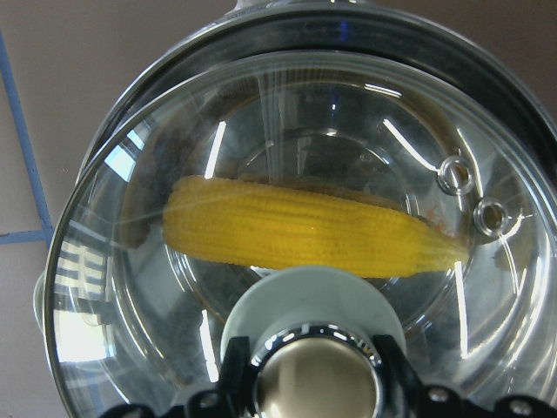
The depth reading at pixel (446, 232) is 22.4 centimetres.
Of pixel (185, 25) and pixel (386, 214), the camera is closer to pixel (386, 214).
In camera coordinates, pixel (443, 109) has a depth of 18.4 centimetres.
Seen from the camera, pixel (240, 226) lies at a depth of 22.9 centimetres.
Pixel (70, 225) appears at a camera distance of 18.4 centimetres.
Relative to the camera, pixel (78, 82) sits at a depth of 31.8 centimetres.
